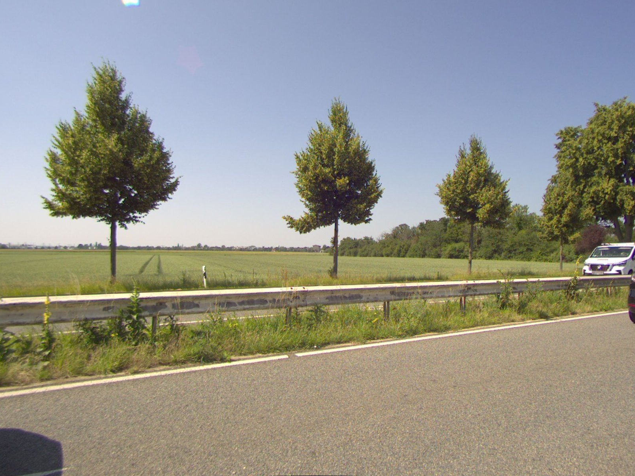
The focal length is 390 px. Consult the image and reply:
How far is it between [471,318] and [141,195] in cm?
1647

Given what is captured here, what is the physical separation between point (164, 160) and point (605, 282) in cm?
1812

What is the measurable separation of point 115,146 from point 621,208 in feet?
144

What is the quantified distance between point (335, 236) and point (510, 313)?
16.8m

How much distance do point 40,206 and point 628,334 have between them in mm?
19713

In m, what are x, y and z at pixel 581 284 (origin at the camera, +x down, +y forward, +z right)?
(1.11, 9.73, 6.57)

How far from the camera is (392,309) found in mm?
7085

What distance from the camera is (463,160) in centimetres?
2959

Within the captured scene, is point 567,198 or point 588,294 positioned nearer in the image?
point 588,294

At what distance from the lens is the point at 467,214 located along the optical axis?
99.6 ft

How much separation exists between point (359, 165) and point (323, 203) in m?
3.08

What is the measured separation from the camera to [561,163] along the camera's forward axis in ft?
137

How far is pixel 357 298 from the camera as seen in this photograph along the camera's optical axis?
22.0 ft

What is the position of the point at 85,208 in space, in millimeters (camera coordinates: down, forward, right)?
(-1238, 17252, -10242)

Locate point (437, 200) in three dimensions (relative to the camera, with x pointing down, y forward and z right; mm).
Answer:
(-2851, 31330, 9641)

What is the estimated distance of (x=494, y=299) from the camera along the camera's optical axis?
804 cm

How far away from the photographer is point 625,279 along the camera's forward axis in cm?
731

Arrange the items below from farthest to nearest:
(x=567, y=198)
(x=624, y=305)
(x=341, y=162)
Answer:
1. (x=567, y=198)
2. (x=341, y=162)
3. (x=624, y=305)

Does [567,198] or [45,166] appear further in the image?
[567,198]

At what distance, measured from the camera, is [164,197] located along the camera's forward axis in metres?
19.5

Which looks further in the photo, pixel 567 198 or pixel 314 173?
pixel 567 198

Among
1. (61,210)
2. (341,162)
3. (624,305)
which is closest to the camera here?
(624,305)

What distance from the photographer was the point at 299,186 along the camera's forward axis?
2498cm
